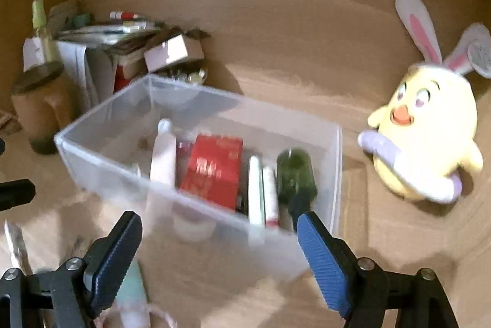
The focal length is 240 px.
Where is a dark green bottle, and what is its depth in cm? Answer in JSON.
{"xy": [294, 166], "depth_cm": 24.1}
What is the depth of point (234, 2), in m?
0.318
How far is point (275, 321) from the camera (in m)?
0.156
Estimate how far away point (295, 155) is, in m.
0.249
